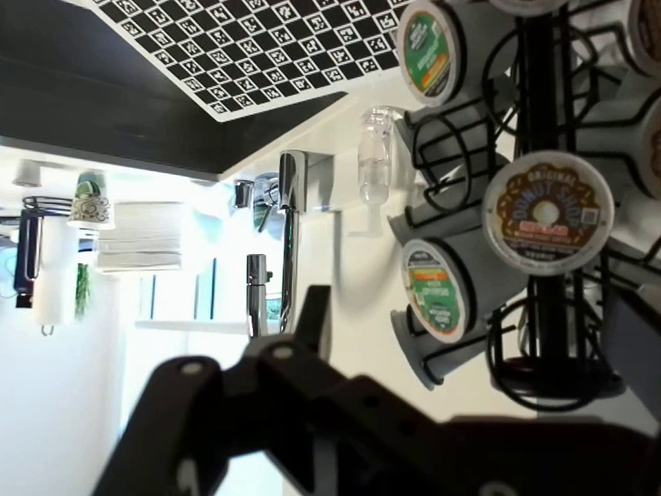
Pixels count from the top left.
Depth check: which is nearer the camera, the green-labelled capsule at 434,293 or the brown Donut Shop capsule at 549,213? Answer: The brown Donut Shop capsule
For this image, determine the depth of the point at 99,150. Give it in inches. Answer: 40.8 inches
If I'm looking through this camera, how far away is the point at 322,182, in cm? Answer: 98.4 centimetres
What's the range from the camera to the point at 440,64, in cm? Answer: 24.5 centimetres
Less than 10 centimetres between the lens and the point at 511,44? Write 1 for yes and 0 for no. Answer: 0
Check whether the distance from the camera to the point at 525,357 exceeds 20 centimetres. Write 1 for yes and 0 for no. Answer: 1
